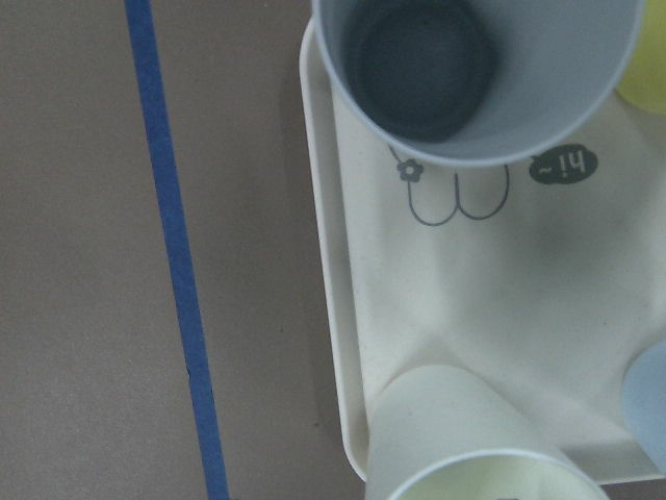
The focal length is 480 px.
(1) Under 0.1 m from the camera, pixel (x=326, y=300)? Answer yes or no.
Solution: No
(2) From the camera, how far is pixel (x=442, y=211)? A rough figure will do.
Solution: Approximately 0.20 m
(3) Tell me how far into the scene pixel (x=642, y=370) sits, measured from the camera. A rough figure will do.
Solution: Approximately 0.21 m
(4) What's the straight distance from pixel (x=442, y=211) over to pixel (x=326, y=300)? A rough figure will do.
Solution: Approximately 0.06 m
(5) i need the depth for pixel (x=282, y=427)
A rough figure will do.
Solution: Approximately 0.22 m
(6) How far back from the lens is pixel (x=21, y=358)? A rough figure will do.
Solution: Approximately 0.22 m
(7) I need to know: is pixel (x=251, y=103) over 0.1 m from the camera? Answer yes or no.
Solution: Yes
